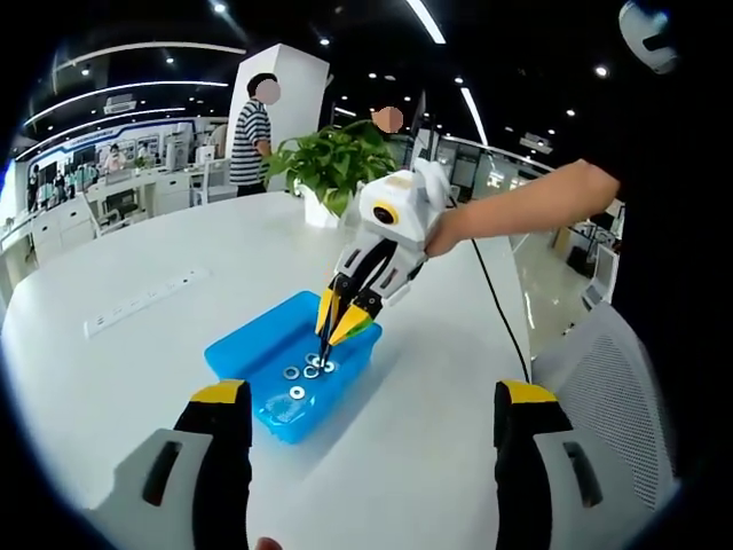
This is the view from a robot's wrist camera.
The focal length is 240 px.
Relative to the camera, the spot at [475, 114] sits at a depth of 3.8 m.
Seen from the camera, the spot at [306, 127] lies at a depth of 3.1 m.
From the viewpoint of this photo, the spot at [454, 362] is 0.3 m away.
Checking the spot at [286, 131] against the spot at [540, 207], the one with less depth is the spot at [540, 207].
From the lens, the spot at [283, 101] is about 2.6 m away.
